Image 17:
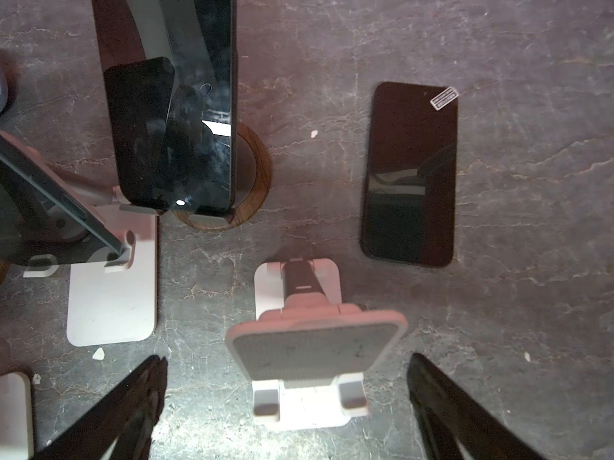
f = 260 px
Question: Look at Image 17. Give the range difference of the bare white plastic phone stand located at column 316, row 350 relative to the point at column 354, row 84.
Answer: approx. -5.5 in

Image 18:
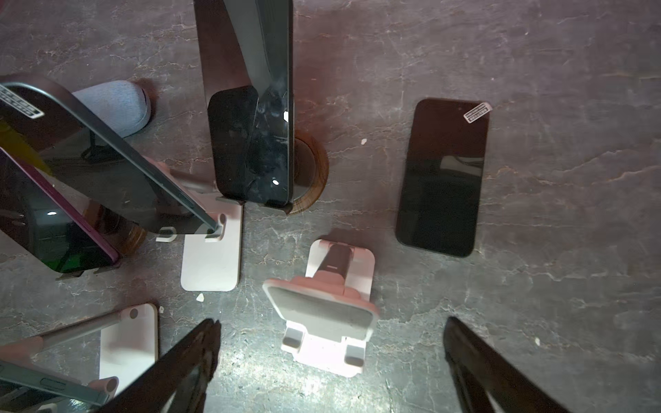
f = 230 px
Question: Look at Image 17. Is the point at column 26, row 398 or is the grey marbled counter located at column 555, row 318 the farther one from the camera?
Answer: the grey marbled counter located at column 555, row 318

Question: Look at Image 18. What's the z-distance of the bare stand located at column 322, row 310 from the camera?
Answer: approx. 4.9 in

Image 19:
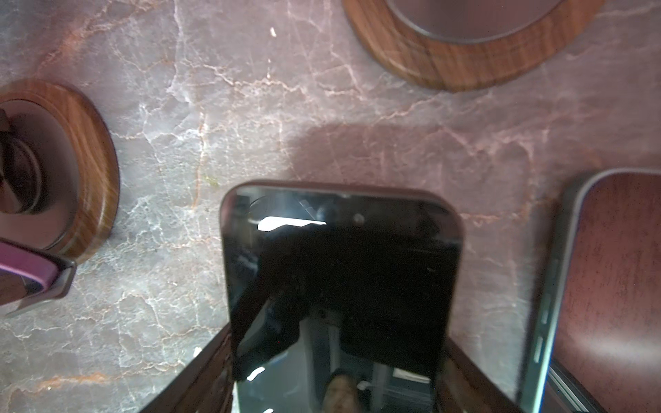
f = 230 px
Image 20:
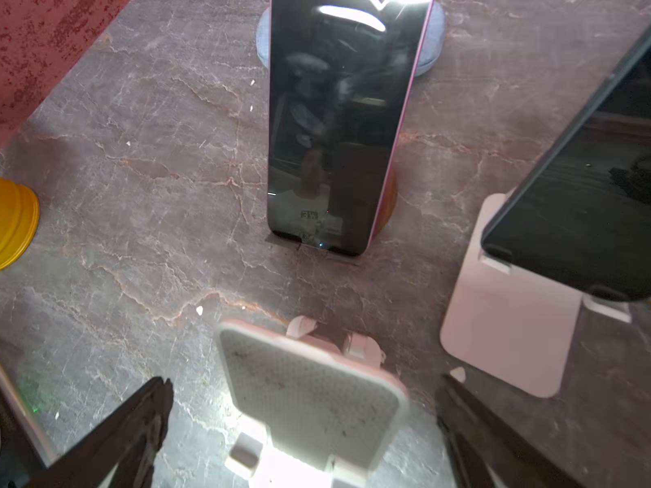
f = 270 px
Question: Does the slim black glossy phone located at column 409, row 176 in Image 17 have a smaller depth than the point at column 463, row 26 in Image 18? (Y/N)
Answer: Y

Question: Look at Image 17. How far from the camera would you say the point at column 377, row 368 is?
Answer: approx. 8.0 in

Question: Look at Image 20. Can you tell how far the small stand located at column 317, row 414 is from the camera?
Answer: approx. 4.1 in

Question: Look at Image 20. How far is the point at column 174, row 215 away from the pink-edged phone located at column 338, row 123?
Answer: approx. 7.0 in

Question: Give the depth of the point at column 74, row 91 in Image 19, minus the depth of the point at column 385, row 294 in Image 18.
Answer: -4.3 in

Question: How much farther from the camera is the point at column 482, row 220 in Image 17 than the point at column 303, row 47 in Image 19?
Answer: 5.2 in

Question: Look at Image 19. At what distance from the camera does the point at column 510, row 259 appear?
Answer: approx. 3.5 in

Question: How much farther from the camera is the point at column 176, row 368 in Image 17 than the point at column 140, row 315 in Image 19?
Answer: 2.7 in

